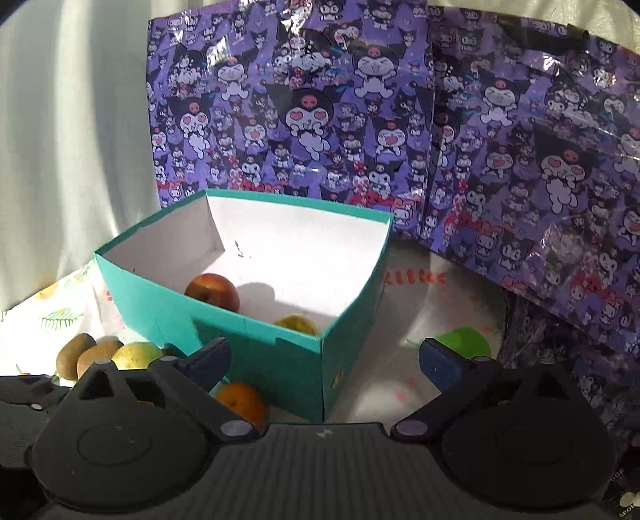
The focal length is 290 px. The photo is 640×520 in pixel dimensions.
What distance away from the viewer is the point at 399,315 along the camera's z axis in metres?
0.35

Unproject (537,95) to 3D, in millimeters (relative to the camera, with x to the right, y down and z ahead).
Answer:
(282, -230, 268)

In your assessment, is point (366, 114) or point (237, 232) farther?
point (237, 232)

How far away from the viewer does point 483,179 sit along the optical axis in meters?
0.34

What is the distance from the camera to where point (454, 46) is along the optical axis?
32.6 centimetres

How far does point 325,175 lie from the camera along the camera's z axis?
43.3 cm

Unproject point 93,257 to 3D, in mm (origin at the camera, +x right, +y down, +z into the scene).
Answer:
(-445, -23, 449)

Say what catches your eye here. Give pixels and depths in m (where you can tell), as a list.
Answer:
- red apple (211, 292): 0.299 m
- purple cartoon-print bag (400, 140): 0.376 m
- white curtain (72, 140)
- yellow fruit (298, 323)

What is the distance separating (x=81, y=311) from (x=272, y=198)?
33.6 cm

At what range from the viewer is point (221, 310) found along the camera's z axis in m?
0.19

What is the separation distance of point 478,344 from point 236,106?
1.519 feet

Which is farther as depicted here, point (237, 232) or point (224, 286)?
point (237, 232)

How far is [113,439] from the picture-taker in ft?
0.14

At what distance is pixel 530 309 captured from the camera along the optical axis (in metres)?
0.33

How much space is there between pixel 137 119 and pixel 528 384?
61.4 centimetres

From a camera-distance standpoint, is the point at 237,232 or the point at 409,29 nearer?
the point at 409,29

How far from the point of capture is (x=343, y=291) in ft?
1.25

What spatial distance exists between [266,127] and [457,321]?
0.38m
